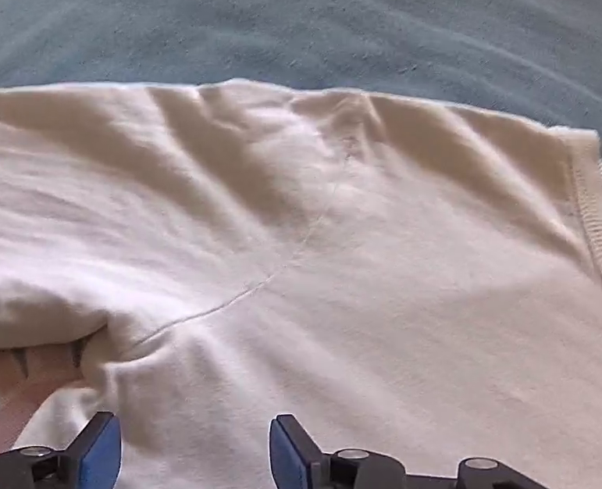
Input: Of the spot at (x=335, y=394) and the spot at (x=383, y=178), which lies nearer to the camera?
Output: The spot at (x=335, y=394).
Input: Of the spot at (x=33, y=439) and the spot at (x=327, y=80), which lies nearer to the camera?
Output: The spot at (x=33, y=439).
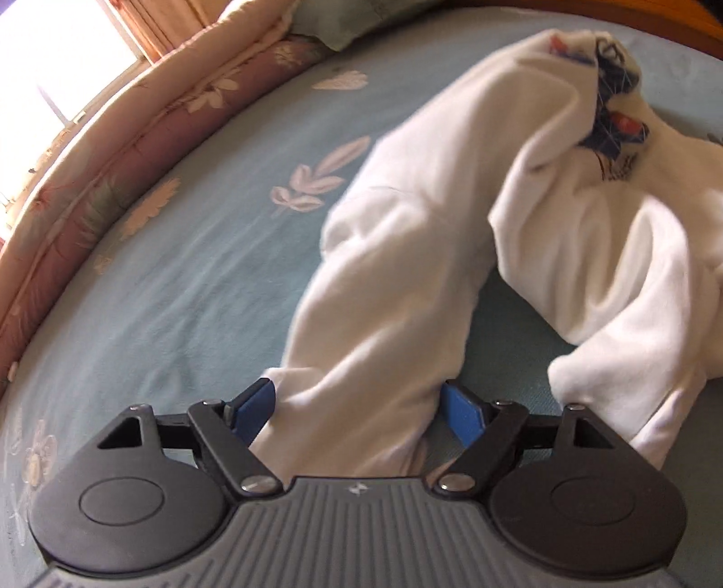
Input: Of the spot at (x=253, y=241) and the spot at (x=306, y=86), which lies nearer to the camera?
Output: The spot at (x=253, y=241).
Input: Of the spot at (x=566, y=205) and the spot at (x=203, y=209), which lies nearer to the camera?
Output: The spot at (x=566, y=205).
